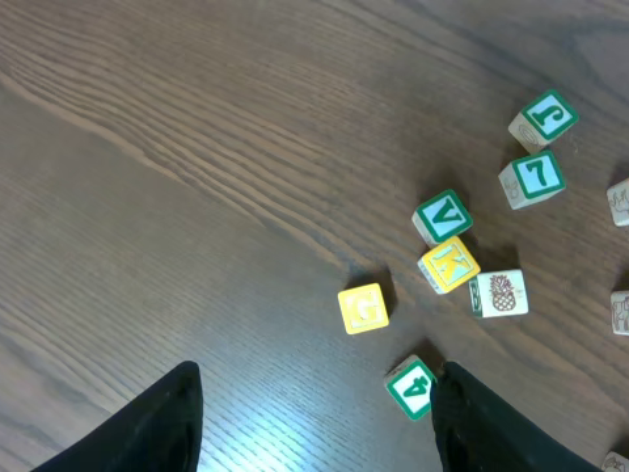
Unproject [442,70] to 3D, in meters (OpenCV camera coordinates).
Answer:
(0.106, -0.137, 0.351)

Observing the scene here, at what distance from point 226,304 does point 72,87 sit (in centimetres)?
25.3

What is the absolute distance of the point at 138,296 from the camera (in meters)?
0.349

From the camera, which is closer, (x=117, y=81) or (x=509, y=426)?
(x=509, y=426)

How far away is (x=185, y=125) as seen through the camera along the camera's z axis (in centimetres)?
37.1

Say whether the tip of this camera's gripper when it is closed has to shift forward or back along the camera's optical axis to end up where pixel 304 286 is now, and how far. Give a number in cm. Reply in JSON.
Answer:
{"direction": "forward", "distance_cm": 23.9}

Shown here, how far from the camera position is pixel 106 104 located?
1.261 ft

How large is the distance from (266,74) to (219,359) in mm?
243

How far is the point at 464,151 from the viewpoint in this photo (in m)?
0.337

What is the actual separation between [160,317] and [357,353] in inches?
6.30

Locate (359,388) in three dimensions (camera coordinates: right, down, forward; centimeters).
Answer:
(3.4, 11.4, 31.6)

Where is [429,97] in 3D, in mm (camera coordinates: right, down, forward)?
(94, -113, 348)

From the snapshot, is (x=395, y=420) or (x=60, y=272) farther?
(x=60, y=272)

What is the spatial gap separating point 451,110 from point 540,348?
194 millimetres

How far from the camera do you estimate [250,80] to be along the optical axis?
371mm

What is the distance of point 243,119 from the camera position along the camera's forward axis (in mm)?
365

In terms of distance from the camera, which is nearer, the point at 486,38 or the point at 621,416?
the point at 621,416

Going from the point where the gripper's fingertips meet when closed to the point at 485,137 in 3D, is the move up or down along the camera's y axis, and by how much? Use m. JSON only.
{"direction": "up", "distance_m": 0.112}

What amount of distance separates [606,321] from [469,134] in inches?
6.71

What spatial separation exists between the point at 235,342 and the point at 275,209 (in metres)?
0.111

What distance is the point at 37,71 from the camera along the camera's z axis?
400 millimetres

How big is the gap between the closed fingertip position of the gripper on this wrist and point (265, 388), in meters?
0.247

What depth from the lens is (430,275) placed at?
0.301 m

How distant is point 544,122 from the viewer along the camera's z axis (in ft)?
0.997

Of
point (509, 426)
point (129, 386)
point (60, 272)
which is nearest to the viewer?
point (509, 426)

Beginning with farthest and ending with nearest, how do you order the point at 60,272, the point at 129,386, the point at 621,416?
the point at 60,272 > the point at 129,386 > the point at 621,416

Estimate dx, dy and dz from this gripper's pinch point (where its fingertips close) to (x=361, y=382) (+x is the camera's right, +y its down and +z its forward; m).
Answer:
(0.036, 0.075, 0.222)
